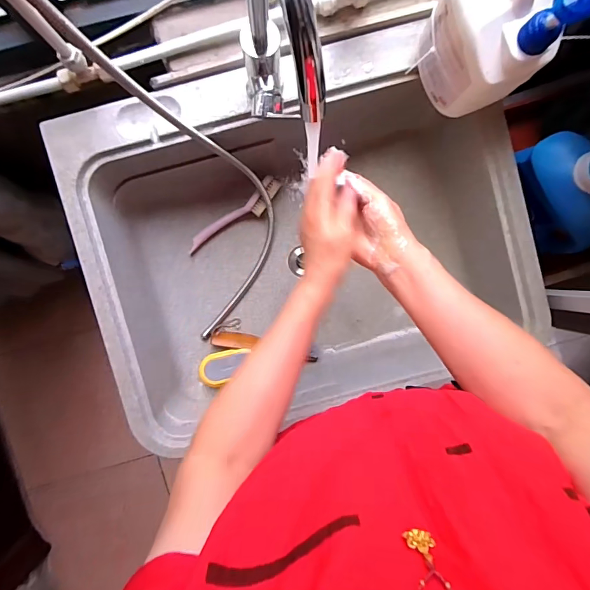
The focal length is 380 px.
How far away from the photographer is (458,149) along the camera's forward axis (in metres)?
0.647

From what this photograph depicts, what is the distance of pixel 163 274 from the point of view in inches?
29.82

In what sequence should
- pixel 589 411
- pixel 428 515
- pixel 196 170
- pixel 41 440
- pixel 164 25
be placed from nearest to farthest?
pixel 428 515, pixel 589 411, pixel 164 25, pixel 196 170, pixel 41 440

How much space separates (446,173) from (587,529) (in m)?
0.614

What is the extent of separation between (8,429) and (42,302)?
490mm

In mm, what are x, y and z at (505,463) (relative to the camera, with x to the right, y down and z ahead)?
(142, 113, 259)

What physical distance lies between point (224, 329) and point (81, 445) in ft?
3.582

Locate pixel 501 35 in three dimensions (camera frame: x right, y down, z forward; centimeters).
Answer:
(23.1, -29.0, 42.9)

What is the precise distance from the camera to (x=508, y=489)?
0.783ft

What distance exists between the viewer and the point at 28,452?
54.51 inches

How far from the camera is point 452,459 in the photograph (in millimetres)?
279

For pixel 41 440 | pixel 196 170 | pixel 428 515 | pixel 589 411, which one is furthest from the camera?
pixel 41 440

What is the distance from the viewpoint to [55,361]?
140.3 centimetres

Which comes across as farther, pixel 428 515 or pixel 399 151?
pixel 399 151

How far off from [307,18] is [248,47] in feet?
0.805

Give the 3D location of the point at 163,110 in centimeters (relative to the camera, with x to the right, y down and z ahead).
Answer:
(-17.8, -24.8, 51.6)

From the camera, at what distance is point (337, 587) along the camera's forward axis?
203mm

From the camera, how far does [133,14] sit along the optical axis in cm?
55.2

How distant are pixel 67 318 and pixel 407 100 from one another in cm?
129.7

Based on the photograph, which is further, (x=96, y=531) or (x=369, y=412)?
(x=96, y=531)

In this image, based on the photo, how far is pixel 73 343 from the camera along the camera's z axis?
142.2 cm

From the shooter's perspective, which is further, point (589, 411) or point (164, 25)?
point (164, 25)

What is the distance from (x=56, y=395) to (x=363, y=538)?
1528 millimetres
